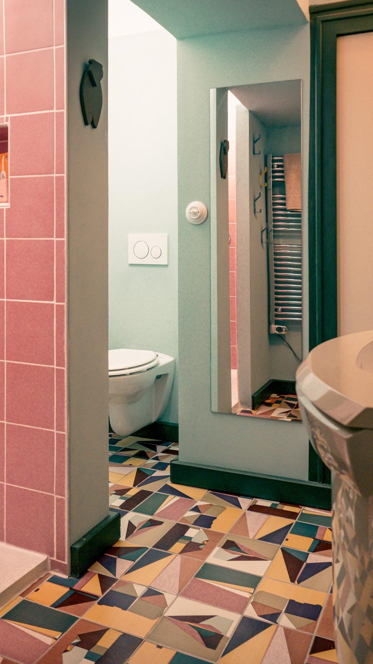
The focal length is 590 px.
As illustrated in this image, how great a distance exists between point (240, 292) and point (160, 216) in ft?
3.03

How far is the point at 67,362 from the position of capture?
1938 millimetres

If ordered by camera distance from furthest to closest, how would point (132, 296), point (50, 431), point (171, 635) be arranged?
point (132, 296)
point (50, 431)
point (171, 635)

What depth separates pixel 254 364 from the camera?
2747 millimetres

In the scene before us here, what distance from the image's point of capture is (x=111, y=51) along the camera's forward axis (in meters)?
3.50

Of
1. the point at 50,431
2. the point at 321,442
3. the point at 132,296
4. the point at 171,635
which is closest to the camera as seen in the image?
the point at 321,442

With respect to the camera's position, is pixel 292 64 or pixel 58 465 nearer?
pixel 58 465

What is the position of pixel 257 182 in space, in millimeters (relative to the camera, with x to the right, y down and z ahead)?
(314, -658, 2631)

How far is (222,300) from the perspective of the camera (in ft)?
8.97

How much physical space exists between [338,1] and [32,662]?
2.61m

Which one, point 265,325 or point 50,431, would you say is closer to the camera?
point 50,431

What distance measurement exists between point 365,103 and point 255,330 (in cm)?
104

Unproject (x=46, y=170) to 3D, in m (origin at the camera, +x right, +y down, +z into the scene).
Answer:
(-0.45, -0.52, 1.93)

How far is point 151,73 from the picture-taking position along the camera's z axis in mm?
3392

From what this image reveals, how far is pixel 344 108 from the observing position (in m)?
2.46

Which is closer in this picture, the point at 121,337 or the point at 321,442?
the point at 321,442

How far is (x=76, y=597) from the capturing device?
1860 mm

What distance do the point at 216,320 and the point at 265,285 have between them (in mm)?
277

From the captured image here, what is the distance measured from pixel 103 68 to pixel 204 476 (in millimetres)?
1783

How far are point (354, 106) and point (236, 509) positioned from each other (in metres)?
1.76

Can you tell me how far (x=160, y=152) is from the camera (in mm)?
3400

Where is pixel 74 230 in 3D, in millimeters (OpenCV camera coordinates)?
(-367, -333, 1944)

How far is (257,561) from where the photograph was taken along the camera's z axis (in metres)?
2.10
